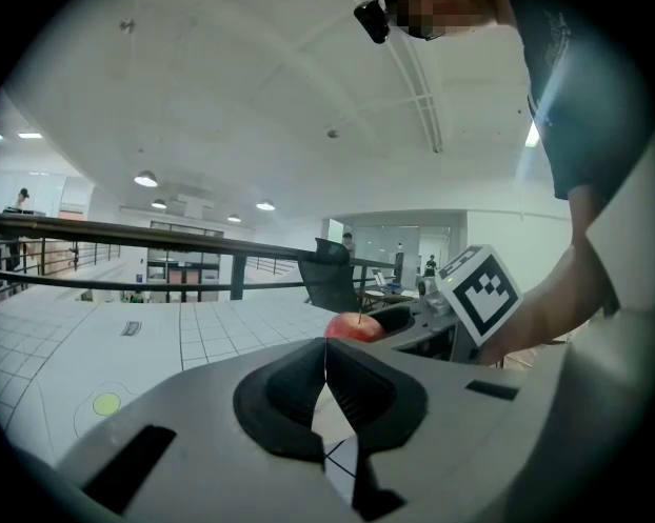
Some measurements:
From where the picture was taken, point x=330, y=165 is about 396cm away.
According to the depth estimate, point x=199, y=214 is 452cm from the camera.
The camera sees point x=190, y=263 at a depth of 527cm.
